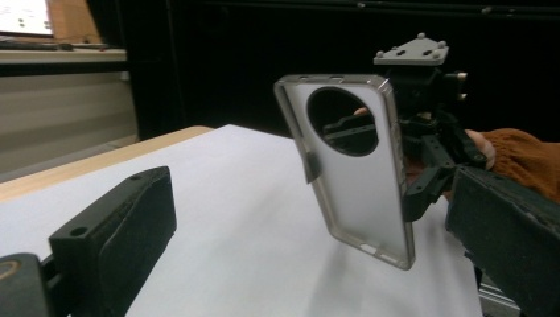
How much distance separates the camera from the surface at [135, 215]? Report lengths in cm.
Looks like 6.7 cm.

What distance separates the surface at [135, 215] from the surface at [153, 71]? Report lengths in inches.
Somewhere around 58.8 in.

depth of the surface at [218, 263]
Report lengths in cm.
Maybe 27.3 cm.

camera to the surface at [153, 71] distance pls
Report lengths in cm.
Estimated at 137.6 cm.

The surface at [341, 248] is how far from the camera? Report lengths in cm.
About 30.6 cm.

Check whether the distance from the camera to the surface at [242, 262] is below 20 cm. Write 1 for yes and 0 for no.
0

